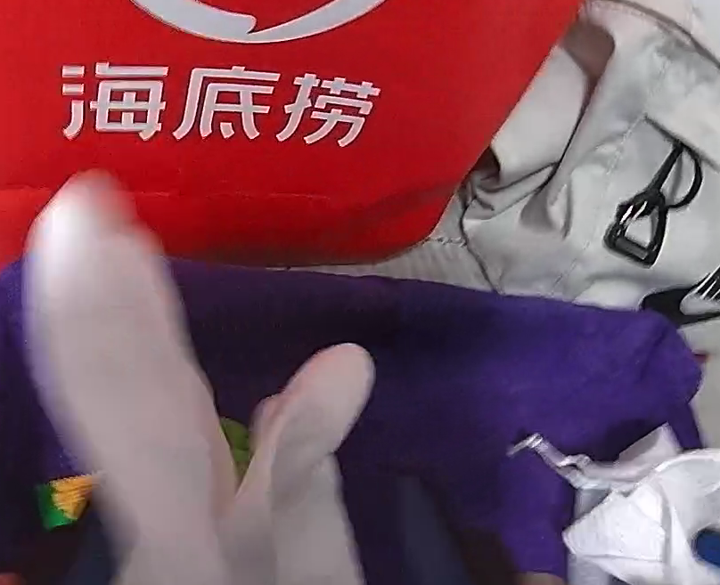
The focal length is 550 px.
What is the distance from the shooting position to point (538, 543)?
21.0 cm

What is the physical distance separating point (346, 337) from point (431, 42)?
11.3 cm

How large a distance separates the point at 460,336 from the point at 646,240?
0.365 ft

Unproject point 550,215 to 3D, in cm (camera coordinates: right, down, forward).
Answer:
(9.3, -3.8, 25.4)

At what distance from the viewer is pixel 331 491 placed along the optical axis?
0.146m

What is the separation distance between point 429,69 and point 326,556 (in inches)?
5.86

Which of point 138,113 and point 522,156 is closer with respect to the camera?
point 138,113

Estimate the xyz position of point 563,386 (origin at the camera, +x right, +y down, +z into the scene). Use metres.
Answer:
(0.104, 0.045, 0.262)

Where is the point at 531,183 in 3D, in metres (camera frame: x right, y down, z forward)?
(0.086, -0.054, 0.260)

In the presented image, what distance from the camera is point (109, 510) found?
0.097 metres

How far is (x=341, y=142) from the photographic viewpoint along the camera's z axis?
0.181 meters

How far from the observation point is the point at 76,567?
0.074 metres

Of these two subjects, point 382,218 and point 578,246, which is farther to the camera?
point 578,246

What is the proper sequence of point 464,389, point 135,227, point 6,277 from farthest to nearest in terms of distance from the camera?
point 464,389
point 135,227
point 6,277

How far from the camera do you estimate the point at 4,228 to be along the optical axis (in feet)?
0.529

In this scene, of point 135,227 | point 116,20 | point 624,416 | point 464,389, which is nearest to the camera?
point 116,20

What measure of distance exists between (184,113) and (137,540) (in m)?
0.118

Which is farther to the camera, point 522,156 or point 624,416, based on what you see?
point 624,416

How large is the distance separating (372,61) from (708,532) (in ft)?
0.746

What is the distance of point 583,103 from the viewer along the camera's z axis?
22.7cm

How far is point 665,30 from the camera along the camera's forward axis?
19.2 centimetres

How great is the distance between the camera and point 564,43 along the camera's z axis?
220mm

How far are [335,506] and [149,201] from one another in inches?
4.53
